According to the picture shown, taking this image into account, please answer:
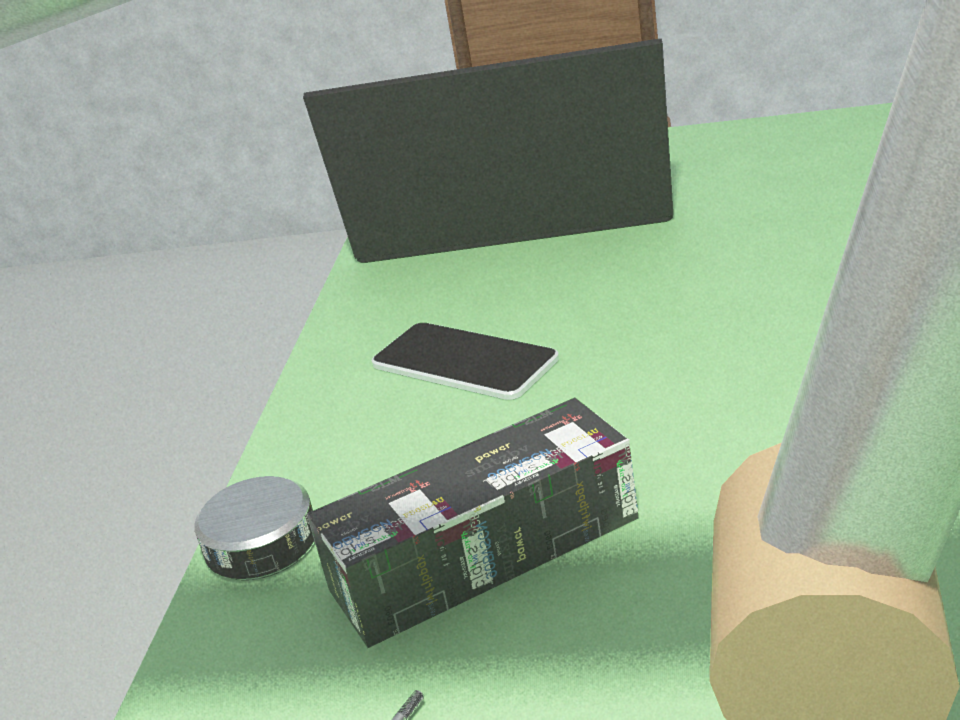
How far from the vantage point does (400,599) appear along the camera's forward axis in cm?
79.2

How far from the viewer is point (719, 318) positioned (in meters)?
1.085

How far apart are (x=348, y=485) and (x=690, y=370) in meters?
0.297

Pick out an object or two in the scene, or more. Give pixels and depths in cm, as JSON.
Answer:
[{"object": "phone", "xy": [466, 360], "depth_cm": 107.7}, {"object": "bolt", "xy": [409, 706], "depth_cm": 73.3}]

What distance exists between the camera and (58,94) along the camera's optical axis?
3.366m

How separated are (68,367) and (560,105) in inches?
86.19

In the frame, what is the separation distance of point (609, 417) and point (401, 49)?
2414 mm

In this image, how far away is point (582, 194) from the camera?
1.241 metres

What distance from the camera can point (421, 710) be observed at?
2.436 feet

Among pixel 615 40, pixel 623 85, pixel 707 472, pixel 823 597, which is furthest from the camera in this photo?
pixel 615 40

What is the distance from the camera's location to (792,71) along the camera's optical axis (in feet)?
10.345

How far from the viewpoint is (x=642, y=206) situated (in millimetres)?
1254

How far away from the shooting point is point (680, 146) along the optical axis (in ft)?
4.721

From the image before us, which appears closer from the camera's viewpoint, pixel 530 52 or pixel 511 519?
pixel 511 519

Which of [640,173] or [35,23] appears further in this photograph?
[640,173]

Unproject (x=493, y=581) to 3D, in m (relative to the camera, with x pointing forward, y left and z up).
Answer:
(0.823, -0.009, -0.148)

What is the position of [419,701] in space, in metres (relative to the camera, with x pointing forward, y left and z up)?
(0.737, 0.036, -0.205)

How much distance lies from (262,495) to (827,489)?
548 mm
